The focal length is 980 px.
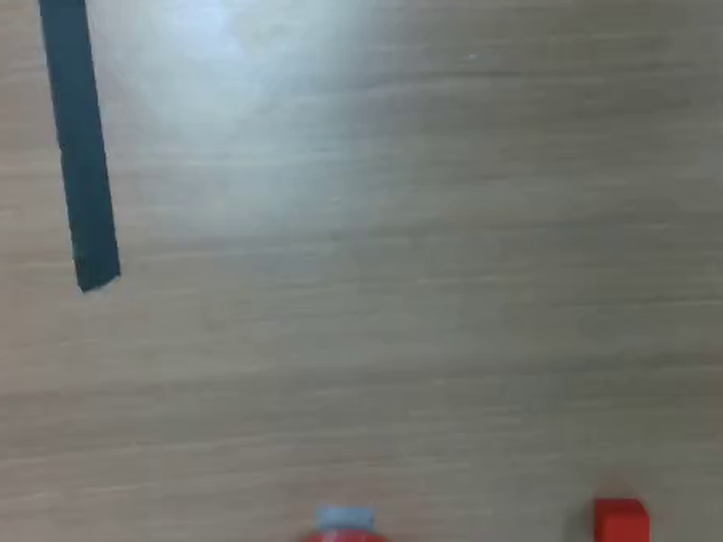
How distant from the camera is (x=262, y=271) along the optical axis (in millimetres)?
536

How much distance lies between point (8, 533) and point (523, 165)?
1.151ft

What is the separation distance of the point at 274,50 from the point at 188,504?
0.835 feet

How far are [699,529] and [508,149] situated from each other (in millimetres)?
244

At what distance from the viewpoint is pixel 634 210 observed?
0.526 meters

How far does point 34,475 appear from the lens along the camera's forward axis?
0.556 m

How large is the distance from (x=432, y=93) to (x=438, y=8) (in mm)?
43

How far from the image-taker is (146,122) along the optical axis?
52.7 cm

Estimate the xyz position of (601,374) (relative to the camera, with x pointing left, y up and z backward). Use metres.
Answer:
(-0.134, -0.058, -0.540)

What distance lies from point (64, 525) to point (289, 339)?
0.165 m

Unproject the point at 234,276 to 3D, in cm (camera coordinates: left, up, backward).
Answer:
(6.9, -0.3, -53.7)

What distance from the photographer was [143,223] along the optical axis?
0.534m

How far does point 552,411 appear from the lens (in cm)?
54.4

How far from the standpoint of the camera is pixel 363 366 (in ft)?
1.780

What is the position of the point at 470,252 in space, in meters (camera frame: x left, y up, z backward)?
(-0.059, 0.010, -0.532)

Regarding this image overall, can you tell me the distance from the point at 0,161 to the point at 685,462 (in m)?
0.407

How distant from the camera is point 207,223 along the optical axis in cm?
53.3

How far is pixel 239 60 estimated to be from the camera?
521 millimetres
